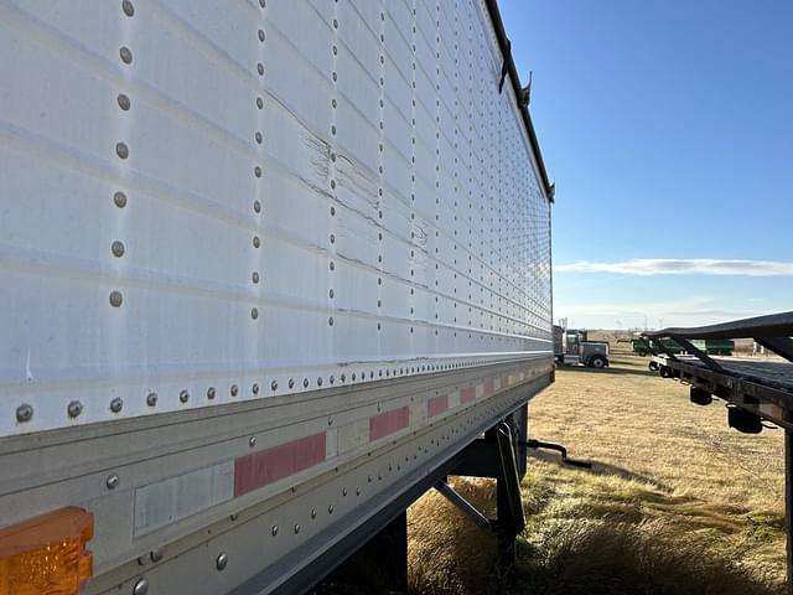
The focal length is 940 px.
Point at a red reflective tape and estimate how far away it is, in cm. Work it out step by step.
Position in the image: (276, 462)
Endpoints: (234, 480), (324, 444)
Span in the image = √((324 − 234)² + (480 − 444)²) = 97 px
Physical span ≈ 13.3 cm
Distance from the camera = focal length × physical span ÷ span in the image = 940 × 13.3 ÷ 97 = 128.9 cm
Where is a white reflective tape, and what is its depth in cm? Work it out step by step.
Position in the image: (182, 496)
Endpoints: (135, 517), (233, 474)
Span in the image = √((233 − 135)² + (517 − 474)²) = 107 px
Physical span ≈ 13.7 cm
Distance from the camera = focal length × physical span ÷ span in the image = 940 × 13.7 ÷ 107 = 120.4 cm
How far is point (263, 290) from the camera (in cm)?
127.5
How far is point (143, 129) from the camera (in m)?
1.167
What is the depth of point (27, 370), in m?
1.100
